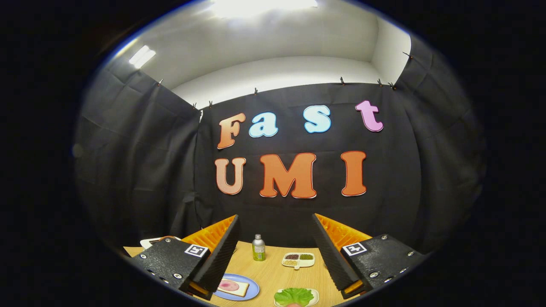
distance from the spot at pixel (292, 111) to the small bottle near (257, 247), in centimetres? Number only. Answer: 106.2
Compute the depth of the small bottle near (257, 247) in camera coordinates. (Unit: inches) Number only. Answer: 20.9
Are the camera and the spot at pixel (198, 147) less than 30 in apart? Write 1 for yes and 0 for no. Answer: 0
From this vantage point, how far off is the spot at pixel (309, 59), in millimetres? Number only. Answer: 1626
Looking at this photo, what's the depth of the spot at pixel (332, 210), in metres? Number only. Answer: 0.749
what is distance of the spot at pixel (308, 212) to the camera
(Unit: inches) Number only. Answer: 31.3
